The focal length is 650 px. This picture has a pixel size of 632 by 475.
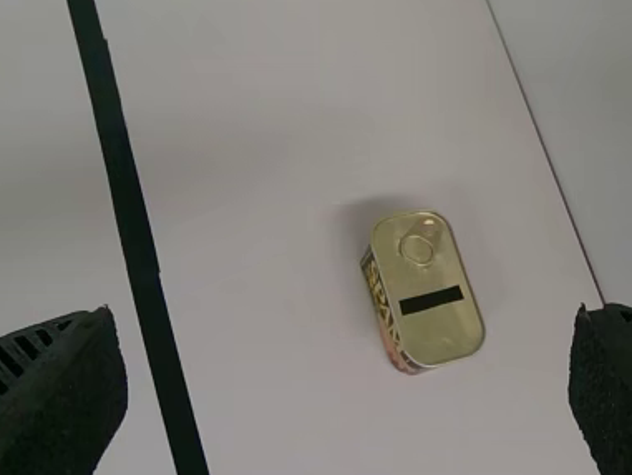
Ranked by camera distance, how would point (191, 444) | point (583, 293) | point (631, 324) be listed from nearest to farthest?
1. point (631, 324)
2. point (191, 444)
3. point (583, 293)

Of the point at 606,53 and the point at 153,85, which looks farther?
the point at 153,85

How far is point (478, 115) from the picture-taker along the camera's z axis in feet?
1.676

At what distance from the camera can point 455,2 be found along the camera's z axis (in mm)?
545

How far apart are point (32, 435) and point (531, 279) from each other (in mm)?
428

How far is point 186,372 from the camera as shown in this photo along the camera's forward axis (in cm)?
42.0

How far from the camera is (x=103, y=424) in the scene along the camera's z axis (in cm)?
11.1

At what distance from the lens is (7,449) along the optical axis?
0.269 ft

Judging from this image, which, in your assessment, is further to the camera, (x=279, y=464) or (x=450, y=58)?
(x=450, y=58)

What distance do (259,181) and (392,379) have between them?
16.6 cm

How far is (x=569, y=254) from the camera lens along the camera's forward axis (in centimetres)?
47.8

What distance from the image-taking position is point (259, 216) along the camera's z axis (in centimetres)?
46.2

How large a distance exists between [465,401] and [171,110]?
0.289 metres

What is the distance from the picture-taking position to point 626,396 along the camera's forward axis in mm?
85

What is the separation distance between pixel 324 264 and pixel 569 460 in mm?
218

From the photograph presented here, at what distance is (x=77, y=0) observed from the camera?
504 mm

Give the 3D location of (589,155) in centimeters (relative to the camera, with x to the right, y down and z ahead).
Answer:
(19.9, -6.0, 46.0)

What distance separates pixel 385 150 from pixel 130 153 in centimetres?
18.0

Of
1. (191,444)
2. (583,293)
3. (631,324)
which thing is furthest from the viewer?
(583,293)

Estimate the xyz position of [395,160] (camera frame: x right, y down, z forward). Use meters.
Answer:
(0.060, -0.057, 0.489)

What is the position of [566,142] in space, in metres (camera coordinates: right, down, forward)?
(0.191, -0.073, 0.484)

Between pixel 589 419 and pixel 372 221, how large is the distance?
0.371 metres

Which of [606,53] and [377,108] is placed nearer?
[606,53]
